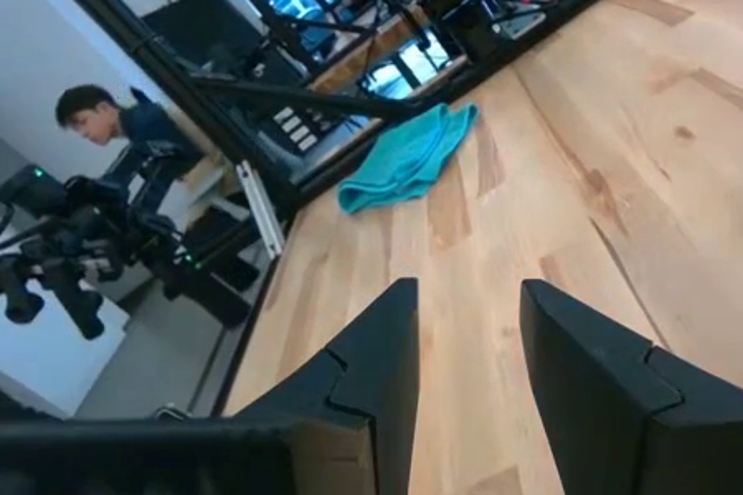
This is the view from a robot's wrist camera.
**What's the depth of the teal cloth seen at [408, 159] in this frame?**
~62.6 cm

